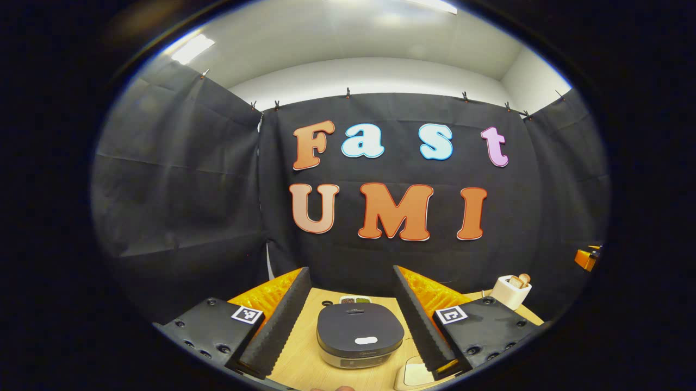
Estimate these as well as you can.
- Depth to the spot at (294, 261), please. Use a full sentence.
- The depth of the spot at (294, 261) is 40.9 inches.
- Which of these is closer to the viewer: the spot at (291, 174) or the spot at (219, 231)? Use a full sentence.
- Of the spot at (219, 231) and the spot at (291, 174), the one nearer the lens is the spot at (219, 231).
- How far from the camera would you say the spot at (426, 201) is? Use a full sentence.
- The camera sees the spot at (426, 201) at a depth of 31.0 inches.
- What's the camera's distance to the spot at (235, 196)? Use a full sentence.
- Relative to the camera, the spot at (235, 196) sits at a depth of 32.6 inches.
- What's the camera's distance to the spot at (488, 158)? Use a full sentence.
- The distance from the camera to the spot at (488, 158) is 27.6 inches.
